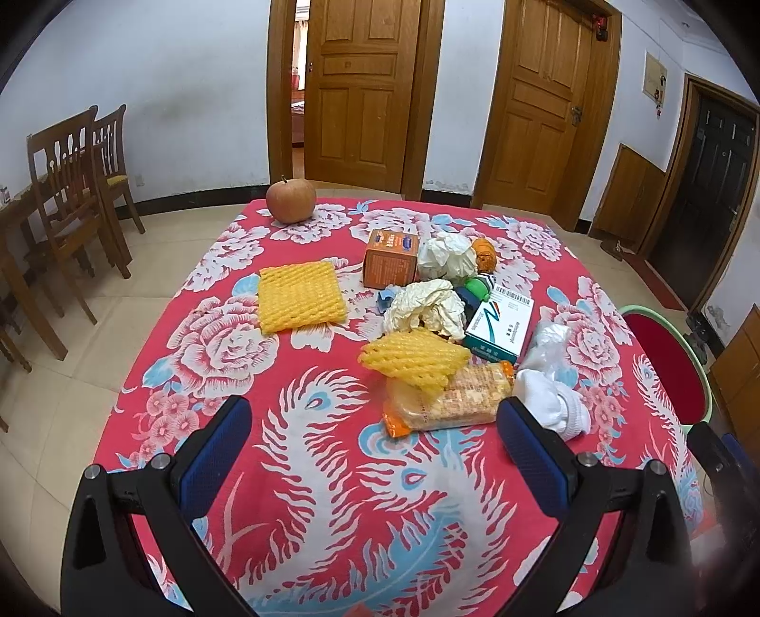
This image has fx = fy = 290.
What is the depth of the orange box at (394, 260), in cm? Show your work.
Physical span ≈ 4.8 cm
Opposite edges: (364, 257), (416, 263)
Apparent span = sqrt((416 - 364)^2 + (263 - 257)^2) = 52 px
Distance = focal length * physical span / apparent span = 290 * 4.8 / 52 = 26.8 cm
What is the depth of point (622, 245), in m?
1.93
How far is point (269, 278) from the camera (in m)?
0.27
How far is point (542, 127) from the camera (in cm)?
158.0
